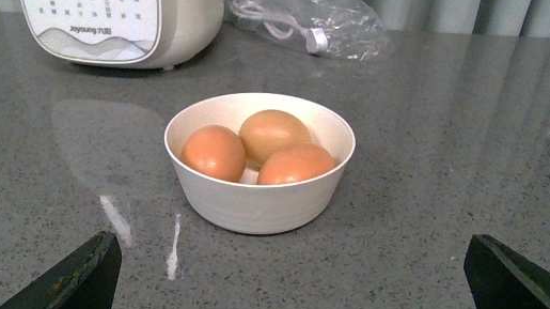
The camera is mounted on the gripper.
**Question:** From the wrist camera view, how far is the white bowl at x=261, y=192 from the fingertips? I need it in millimetres. Return JSON.
**Answer:** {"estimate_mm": 120}

**Question:** From the wrist camera view, how far is the egg from the fingertips? I need it in millimetres. Return JSON.
**Answer:** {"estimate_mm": 164}

